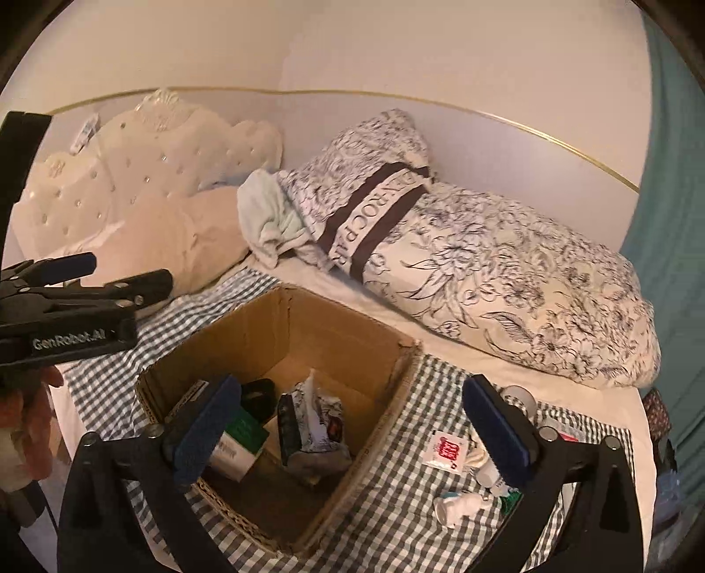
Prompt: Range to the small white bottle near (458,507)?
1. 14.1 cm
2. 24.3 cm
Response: 2

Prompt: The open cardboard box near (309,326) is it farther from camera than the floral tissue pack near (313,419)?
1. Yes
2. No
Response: 1

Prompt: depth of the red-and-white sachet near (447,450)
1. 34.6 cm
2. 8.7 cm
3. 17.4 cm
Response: 1

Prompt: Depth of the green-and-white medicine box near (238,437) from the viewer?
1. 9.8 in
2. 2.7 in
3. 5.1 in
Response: 1

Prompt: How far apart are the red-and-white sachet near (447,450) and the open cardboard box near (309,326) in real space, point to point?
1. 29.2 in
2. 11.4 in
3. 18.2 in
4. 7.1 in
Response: 2

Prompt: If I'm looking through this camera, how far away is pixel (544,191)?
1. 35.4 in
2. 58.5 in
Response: 1

